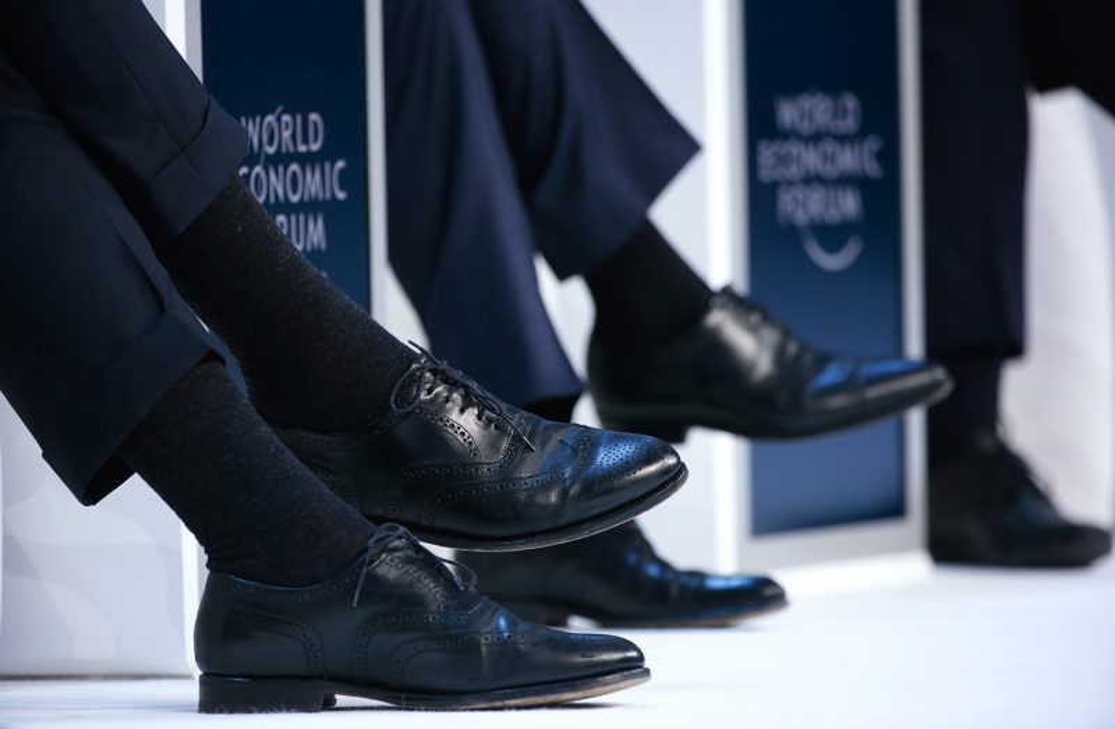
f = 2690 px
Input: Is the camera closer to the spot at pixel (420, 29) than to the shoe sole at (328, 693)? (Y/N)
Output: N.
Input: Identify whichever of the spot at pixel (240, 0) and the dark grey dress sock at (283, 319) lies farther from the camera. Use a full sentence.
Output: Of the pair the spot at pixel (240, 0) and the dark grey dress sock at (283, 319), the one farther out is the spot at pixel (240, 0).
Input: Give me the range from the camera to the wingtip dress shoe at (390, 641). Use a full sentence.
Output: In this image, the depth of the wingtip dress shoe at (390, 641) is roughly 174.9 cm.
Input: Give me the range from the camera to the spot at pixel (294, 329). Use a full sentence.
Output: The camera sees the spot at pixel (294, 329) at a depth of 180.4 cm.
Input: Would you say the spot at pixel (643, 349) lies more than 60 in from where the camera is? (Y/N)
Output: Y.
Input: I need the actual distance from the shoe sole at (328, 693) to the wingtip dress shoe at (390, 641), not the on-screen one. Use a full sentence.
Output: Going straight from the shoe sole at (328, 693) to the wingtip dress shoe at (390, 641) covers 6.5 cm.
